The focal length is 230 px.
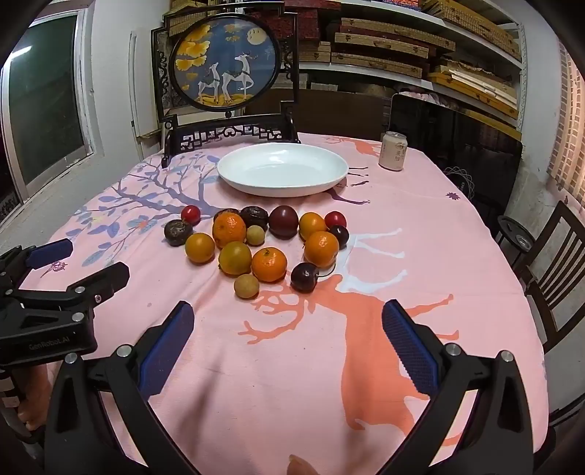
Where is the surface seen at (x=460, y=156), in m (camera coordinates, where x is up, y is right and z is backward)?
(0.495, 1.030, -0.998)

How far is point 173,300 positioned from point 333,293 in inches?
6.82

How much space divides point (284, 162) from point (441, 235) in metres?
0.361

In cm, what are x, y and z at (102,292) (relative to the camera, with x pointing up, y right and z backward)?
(-3.2, -11.2, -9.8)

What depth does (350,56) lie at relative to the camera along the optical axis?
2.972 feet

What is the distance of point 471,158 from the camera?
98.9cm

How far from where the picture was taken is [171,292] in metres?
0.223

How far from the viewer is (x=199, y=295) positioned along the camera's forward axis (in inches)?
8.69

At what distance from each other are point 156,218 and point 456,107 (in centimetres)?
162.5

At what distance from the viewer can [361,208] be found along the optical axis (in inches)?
14.17

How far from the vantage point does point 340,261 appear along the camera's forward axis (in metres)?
0.265

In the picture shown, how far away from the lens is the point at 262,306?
21.7 centimetres

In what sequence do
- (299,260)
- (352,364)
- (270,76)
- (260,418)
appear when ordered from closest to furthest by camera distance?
(260,418) → (352,364) → (299,260) → (270,76)

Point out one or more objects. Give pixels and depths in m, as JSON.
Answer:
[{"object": "drink can", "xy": [393, 151], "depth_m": 0.469}, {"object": "cherry", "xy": [304, 277], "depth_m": 0.222}, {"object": "empty white plate", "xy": [329, 183], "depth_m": 0.351}]

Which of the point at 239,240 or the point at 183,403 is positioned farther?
the point at 239,240

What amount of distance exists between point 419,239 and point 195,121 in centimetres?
151.2

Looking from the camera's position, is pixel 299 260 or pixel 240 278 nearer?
pixel 240 278

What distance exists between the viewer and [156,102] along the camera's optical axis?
0.463 m
